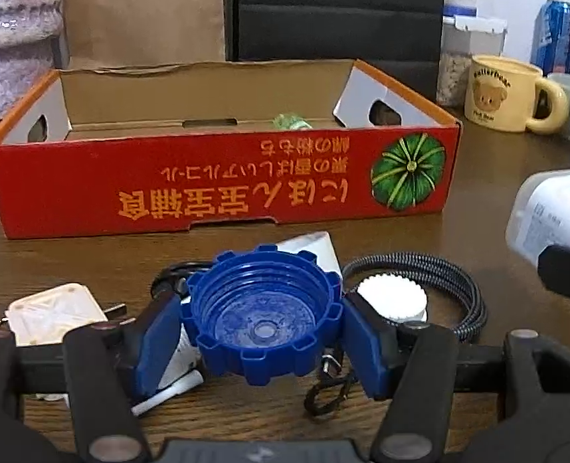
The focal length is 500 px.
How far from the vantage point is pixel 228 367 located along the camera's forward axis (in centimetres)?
14.1

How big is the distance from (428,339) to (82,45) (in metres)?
0.594

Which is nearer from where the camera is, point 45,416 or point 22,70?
point 45,416

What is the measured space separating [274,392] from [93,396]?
0.149 metres

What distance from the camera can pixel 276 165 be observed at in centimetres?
31.7

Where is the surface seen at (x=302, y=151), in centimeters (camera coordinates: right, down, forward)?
(1.1, -5.1, 31.5)

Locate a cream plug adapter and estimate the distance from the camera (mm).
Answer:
[56,313], 200 mm

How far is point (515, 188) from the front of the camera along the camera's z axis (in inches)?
16.29

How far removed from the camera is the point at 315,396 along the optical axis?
21.0cm

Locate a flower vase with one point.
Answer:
(10,18)

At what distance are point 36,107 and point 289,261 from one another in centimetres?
32.4

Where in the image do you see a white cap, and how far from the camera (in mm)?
(395, 300), 234 mm

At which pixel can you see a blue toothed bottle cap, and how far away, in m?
(264, 323), 0.153 m

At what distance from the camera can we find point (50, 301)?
20.6 centimetres

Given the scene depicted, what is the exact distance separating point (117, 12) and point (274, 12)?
0.193 m

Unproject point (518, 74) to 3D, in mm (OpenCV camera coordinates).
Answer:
(279, -180, 520)

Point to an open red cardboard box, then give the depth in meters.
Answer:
(219, 184), 0.316 meters

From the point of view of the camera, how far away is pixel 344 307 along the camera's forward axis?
0.141m

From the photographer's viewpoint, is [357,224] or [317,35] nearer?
[357,224]

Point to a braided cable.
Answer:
(452,280)

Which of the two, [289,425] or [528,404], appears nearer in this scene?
[528,404]

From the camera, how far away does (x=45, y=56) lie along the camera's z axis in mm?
533

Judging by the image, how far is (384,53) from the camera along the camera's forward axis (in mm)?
566
